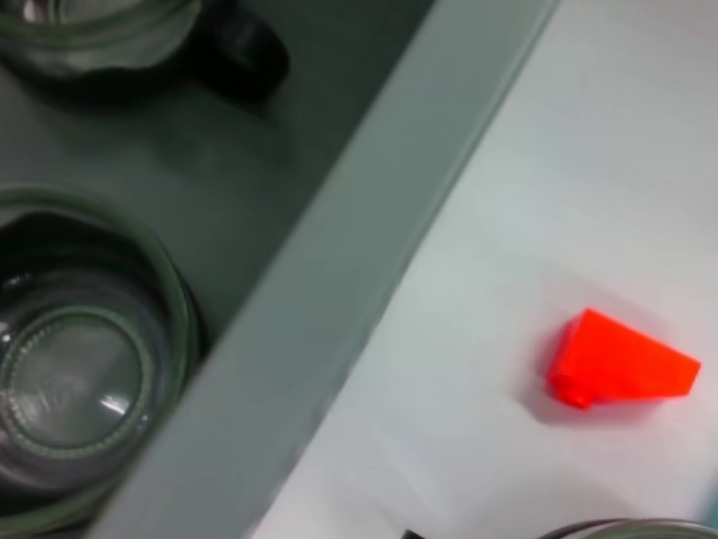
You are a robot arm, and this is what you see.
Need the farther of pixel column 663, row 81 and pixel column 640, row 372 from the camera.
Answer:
pixel column 663, row 81
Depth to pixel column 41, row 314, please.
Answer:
22.6 centimetres
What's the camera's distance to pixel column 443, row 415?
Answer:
23.0 centimetres
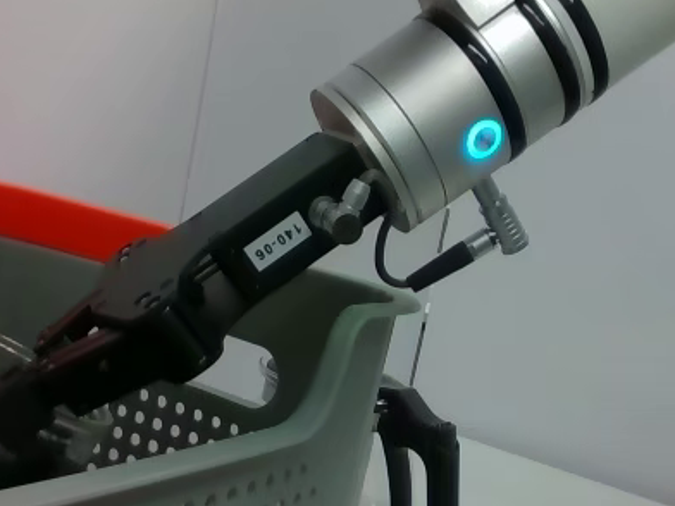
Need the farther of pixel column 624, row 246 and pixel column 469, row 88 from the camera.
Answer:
pixel column 624, row 246
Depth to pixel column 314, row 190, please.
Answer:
35.7 centimetres
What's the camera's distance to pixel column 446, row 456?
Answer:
54.8 centimetres
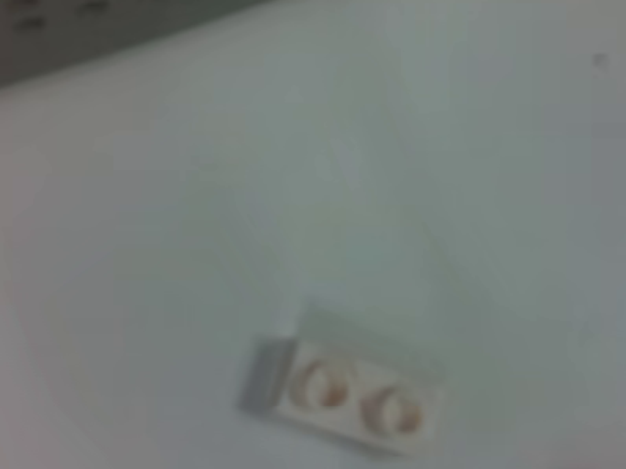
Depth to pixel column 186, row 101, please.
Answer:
19.7 centimetres
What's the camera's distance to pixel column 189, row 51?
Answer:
19.8 centimetres
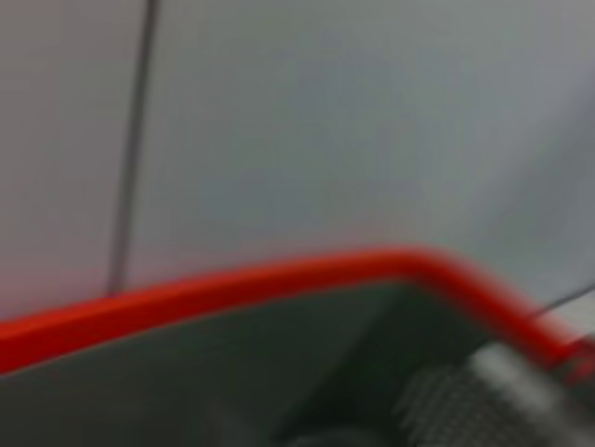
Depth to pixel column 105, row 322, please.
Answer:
27.3 centimetres
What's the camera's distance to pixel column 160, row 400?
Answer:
32.9 centimetres
